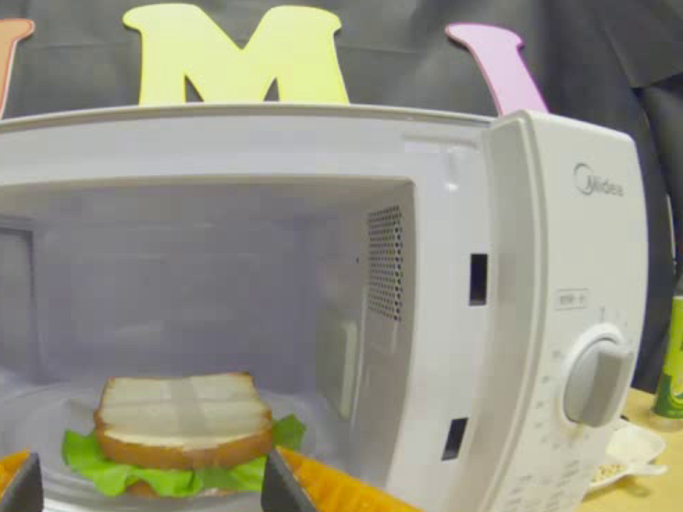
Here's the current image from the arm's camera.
Distance of the spot at pixel (262, 130) from the lens? Reply in plain English.
=> 16.8 cm or so.
Distance of the spot at pixel (427, 263) from the lens? Reply in plain English.
=> 18.8 cm or so.
Distance of the spot at pixel (399, 340) from the lens? Reply in plain English.
=> 20.7 cm or so.
Distance of the spot at pixel (28, 99) from the lens? Reply in plain English.
=> 48.1 cm or so.
Distance of the spot at pixel (283, 170) from the lens? Reply in plain English.
=> 17.2 cm or so.
Distance of the spot at pixel (24, 433) from the lens? Reply in plain English.
=> 22.4 cm or so.
How far does the spot at pixel (276, 153) lie from the point of view of this shot? Reply in plain English.
=> The spot at pixel (276, 153) sits about 17.1 cm away.
